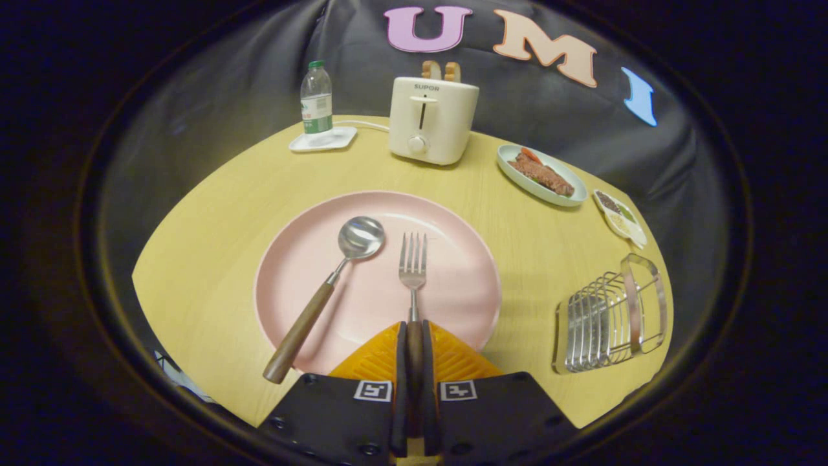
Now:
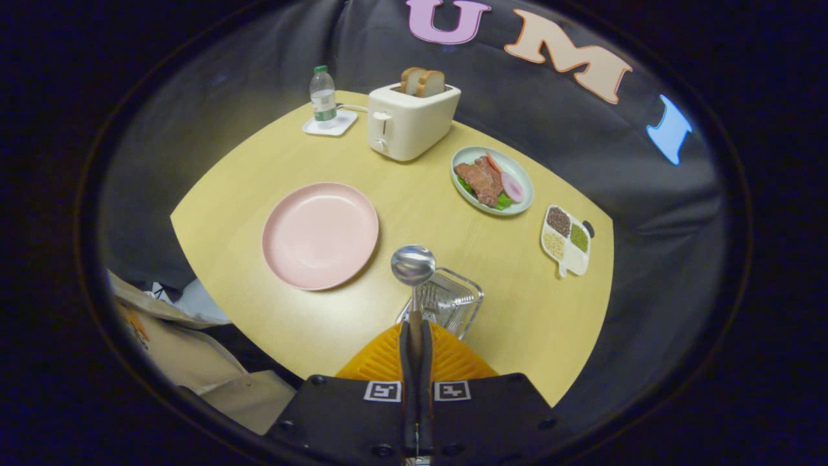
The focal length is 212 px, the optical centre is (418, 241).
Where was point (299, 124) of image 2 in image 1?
[284, 144]
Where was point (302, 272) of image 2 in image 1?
hidden
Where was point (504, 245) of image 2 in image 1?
[591, 236]
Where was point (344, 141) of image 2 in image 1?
[351, 154]
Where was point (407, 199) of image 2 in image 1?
[477, 204]
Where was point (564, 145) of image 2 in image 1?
[569, 135]
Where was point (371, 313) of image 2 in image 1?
hidden
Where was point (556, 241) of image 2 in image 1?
[618, 219]
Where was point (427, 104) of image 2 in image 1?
[471, 88]
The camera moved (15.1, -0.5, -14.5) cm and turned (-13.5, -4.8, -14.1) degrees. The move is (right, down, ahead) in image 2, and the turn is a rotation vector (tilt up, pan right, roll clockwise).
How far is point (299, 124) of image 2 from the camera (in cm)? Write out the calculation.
Match in image 1: (284, 144)
Lens distortion: too large to triangulate
Estimated depth ≈ 48.3 cm
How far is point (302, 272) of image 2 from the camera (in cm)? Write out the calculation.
Match in image 1: hidden, so can't triangulate
Estimated depth ≈ 31.6 cm
